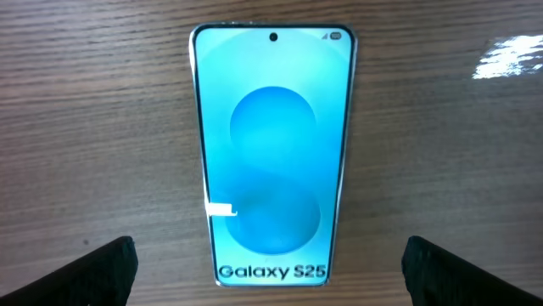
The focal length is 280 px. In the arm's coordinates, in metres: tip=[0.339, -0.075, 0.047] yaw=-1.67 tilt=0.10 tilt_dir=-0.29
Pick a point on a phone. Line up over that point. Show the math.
Phone: at (271, 153)
Where the gripper would land: (268, 179)
Error right in the image ≈ 0.001 m
Error up in the image ≈ 0.015 m
Image right, in the arm's axes = (cos(yaw), sin(yaw)) = (cos(-1.67), sin(-1.67)) = (-0.099, -0.995)
Image up, in the arm's axes = (-sin(yaw), cos(yaw)) = (0.995, -0.099)
Move = error right × image right + error up × image up = 0.001 × (-0.099, -0.995) + 0.015 × (0.995, -0.099) = (0.015, -0.002) m
Goal = tip + move = (0.339, -0.075) + (0.015, -0.002) = (0.354, -0.077) m
Length of the move = √(0.015² + (-0.002)²) = 0.015 m
Lined up to begin with (within 0.02 m)? 0.015 < 0.02, so yes
